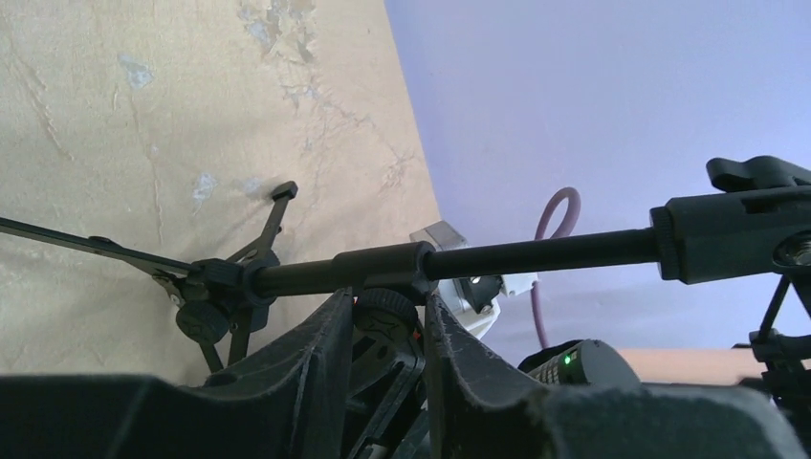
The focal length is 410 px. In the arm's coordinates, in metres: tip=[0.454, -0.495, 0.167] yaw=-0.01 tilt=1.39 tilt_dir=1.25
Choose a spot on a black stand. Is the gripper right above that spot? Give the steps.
Black stand: at (536, 253)
Going straight down, the gripper lands at: (389, 300)
Gap right in the picture: about 0.003 m
Gap up in the picture: about 0.010 m
Picture right, in the arm's axes = (cos(yaw), sin(yaw)) = (cos(-0.01), sin(-0.01)) = (1.000, -0.010)
Picture up, in the arm's axes = (-sin(yaw), cos(yaw)) = (0.010, 1.000)
Move = gap right * picture right + gap up * picture up = 0.003 * (1.000, -0.010) + 0.010 * (0.010, 1.000) = (0.003, 0.010) m
New position = tip + move = (0.454, -0.495) + (0.003, 0.010) = (0.457, -0.485) m
Length of the move = sqrt(0.003^2 + 0.010^2) = 0.010 m
Lined up (within 0.02 m)? 0.010 < 0.02, so yes
